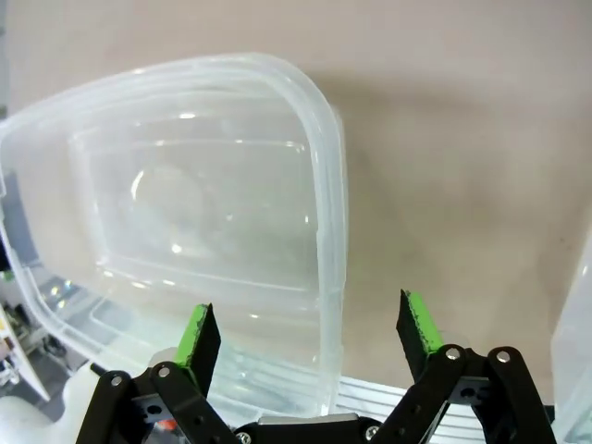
1. How far is point 398,13 from where the picture was taken? Round it.
About 15cm
2. Is point 172,68 nearer the camera than point 526,315 is? (Y/N)
N
3. I need to know if point 261,67 is closer than 8.1cm to the camera. (Y/N)
N
4. How far is point 261,67 located from point 513,136? Round it.
About 16cm
5. In this picture, how far from the camera is point 97,404? Round it.
About 8cm
